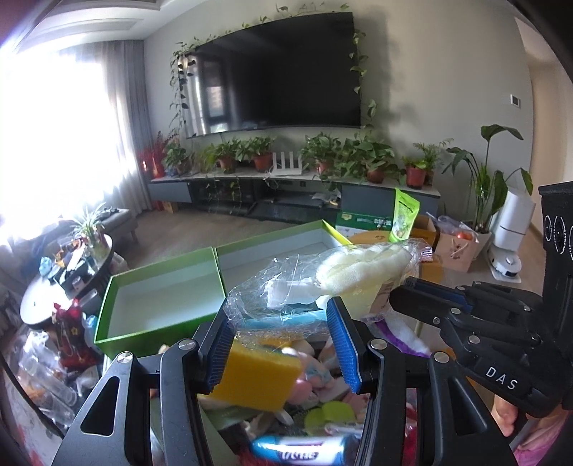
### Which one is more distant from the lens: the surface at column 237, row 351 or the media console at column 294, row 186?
media console at column 294, row 186

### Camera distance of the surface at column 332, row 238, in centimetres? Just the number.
53.1

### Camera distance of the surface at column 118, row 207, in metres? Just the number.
2.035

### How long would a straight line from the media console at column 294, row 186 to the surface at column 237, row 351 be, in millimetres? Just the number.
1765

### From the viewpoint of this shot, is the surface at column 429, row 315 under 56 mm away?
no

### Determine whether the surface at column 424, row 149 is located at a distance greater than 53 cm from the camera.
yes

